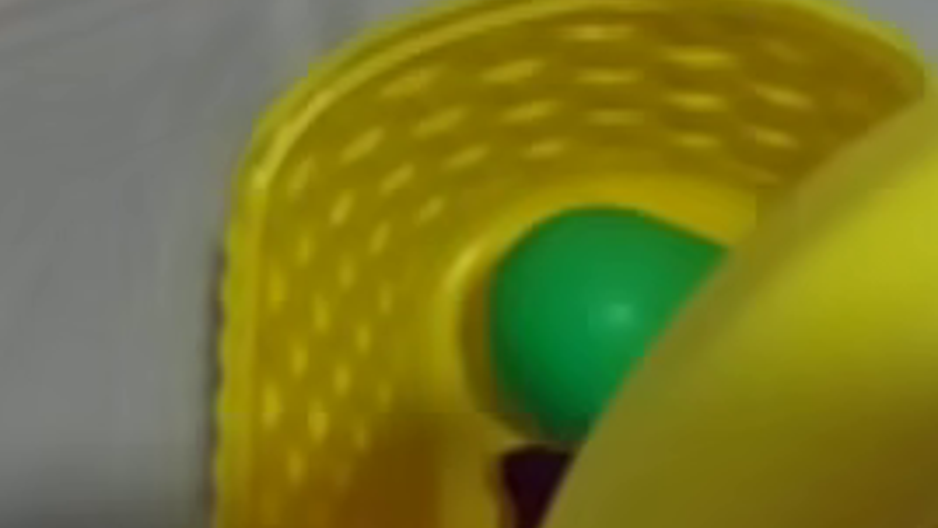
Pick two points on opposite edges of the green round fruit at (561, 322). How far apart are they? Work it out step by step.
Real size ≈ 7.0 cm
Endpoints: (498, 405), (644, 214)
Size in pixels = √((644 - 498)² + (405 - 214)²) = 240 px
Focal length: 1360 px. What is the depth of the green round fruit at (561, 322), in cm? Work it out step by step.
Depth = focal length · real size / size in pixels = 1360 · 7.0 / 240 = 39.7 cm
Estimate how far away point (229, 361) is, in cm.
33.4
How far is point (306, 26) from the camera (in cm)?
47.5
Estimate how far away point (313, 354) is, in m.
0.37
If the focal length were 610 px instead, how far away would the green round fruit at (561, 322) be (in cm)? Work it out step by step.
Depth = focal length · real size / size in pixels = 610 · 7.0 / 240 = 17.8 cm
